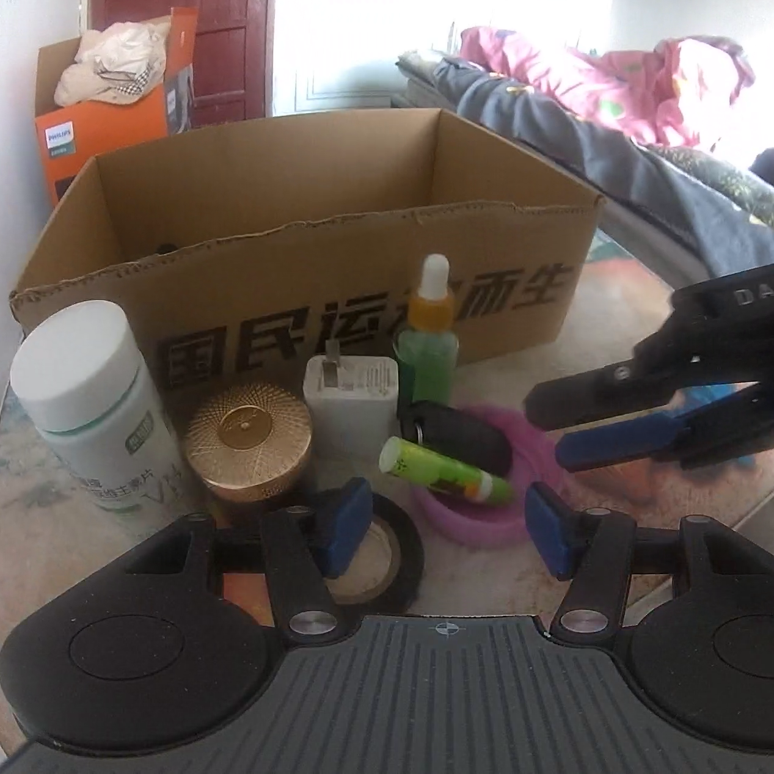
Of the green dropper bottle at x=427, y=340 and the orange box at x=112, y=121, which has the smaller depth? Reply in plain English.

Depth-wise, of the green dropper bottle at x=427, y=340 and the orange box at x=112, y=121, the nearer is the green dropper bottle.

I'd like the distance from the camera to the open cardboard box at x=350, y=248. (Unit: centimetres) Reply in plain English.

The camera is separated from the open cardboard box at x=350, y=248 by 18 cm.

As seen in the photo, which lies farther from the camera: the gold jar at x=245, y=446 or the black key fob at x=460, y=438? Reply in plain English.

Measured from the camera, the farther of the gold jar at x=245, y=446 and the black key fob at x=460, y=438 is the black key fob.

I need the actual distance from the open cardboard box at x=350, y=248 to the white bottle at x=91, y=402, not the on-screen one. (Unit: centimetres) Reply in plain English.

The distance from the open cardboard box at x=350, y=248 to the white bottle at x=91, y=402 is 12 cm.

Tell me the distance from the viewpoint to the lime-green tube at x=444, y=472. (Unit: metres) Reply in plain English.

The lime-green tube at x=444, y=472 sits 0.18 m from the camera.

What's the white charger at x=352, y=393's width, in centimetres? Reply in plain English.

Side to side, the width of the white charger at x=352, y=393 is about 4 cm.

